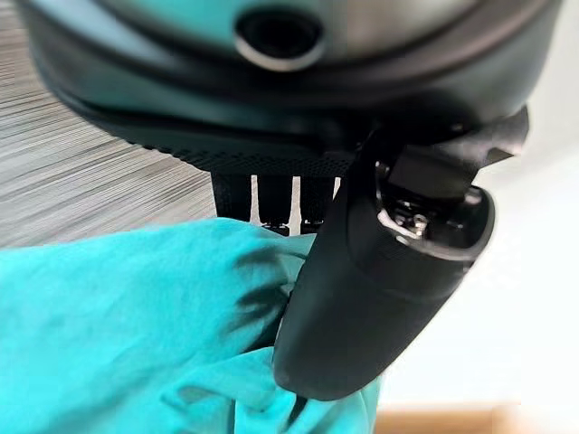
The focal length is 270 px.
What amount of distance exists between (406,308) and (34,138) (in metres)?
0.67

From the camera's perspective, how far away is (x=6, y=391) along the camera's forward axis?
0.11m

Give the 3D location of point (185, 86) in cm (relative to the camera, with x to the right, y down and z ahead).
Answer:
(-2.1, -2.5, 4.9)

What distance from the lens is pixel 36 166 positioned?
47.0 cm

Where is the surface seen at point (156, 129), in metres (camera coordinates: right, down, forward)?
(-0.031, -0.021, 0.058)

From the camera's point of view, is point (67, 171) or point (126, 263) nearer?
point (126, 263)

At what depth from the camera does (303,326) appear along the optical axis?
80 mm

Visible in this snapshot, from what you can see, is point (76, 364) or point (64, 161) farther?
point (64, 161)

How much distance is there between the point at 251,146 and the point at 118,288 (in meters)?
0.09

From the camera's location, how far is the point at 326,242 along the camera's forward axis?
71 millimetres

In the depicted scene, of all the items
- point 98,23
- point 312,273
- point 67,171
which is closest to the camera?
point 98,23

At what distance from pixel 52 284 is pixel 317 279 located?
11.2 cm

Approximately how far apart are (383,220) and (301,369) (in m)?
0.06

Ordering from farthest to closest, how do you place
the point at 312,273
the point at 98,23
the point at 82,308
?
the point at 82,308
the point at 312,273
the point at 98,23

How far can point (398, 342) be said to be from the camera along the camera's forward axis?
0.07m

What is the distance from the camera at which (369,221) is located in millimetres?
60

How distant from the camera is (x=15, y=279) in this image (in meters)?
0.12

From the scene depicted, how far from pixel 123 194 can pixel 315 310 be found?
22.70 inches

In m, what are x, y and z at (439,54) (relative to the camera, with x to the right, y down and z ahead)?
(0.022, -0.028, 0.045)

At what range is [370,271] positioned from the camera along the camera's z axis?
0.205 ft

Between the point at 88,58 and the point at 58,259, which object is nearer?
the point at 88,58

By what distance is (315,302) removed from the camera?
0.247ft

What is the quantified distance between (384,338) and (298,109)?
59 millimetres
